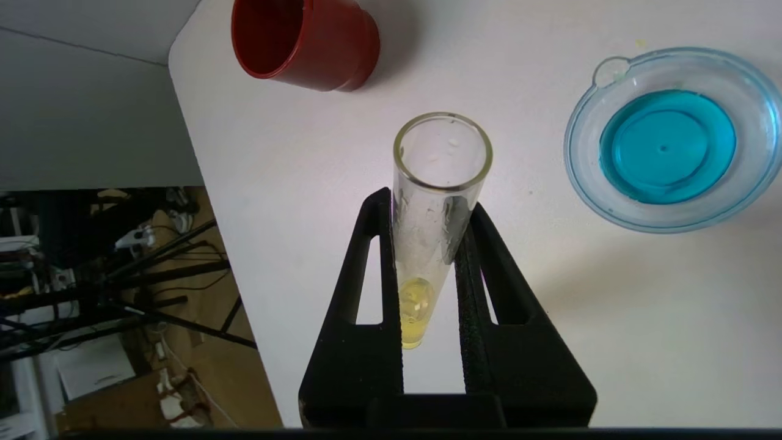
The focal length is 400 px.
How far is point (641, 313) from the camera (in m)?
0.23
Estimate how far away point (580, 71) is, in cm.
24.6
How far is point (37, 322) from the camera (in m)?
1.69
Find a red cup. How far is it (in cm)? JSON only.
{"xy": [305, 40], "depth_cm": 25.9}
